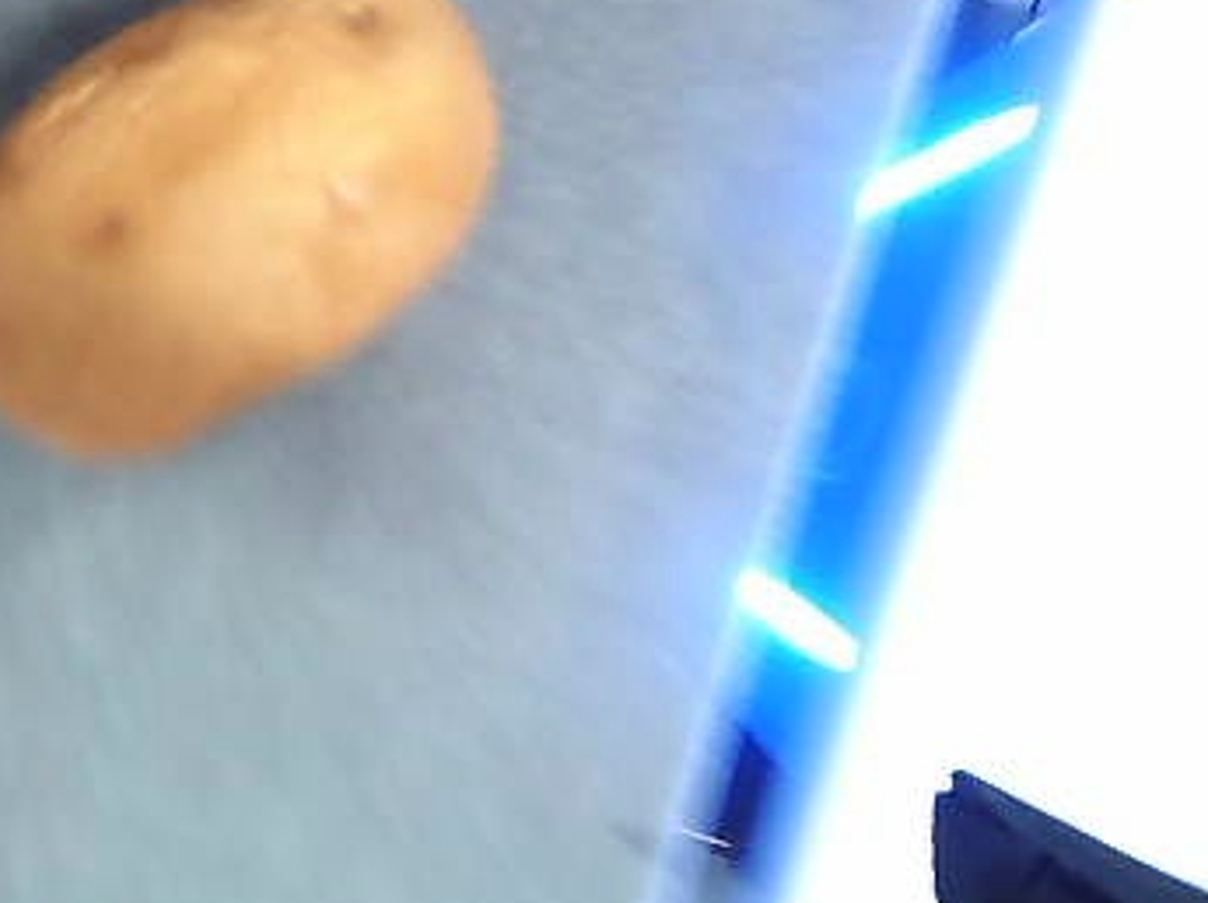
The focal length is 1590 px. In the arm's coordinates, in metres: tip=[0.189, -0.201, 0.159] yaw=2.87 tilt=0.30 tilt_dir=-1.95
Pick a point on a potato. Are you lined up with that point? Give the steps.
Potato: at (239, 183)
Spot straight below the gripper: (375, 603)
Error right in the image ~ -0.020 m
Error up in the image ~ 0.067 m
Image right, in the arm's axes = (cos(yaw), sin(yaw)) = (cos(2.87), sin(2.87)) = (-0.963, 0.268)
Image up, in the arm's axes = (-sin(yaw), cos(yaw)) = (-0.268, -0.963)
Move = error right * image right + error up * image up = -0.020 * (-0.963, 0.268) + 0.067 * (-0.268, -0.963) = (0.001, -0.070) m
New position = tip + move = (0.189, -0.201) + (0.001, -0.070) = (0.190, -0.271) m
Length of the move = sqrt(0.001**2 + (-0.070)**2) = 0.070 m
Lined up (within 0.02 m)? 0.070 >= 0.02, so no
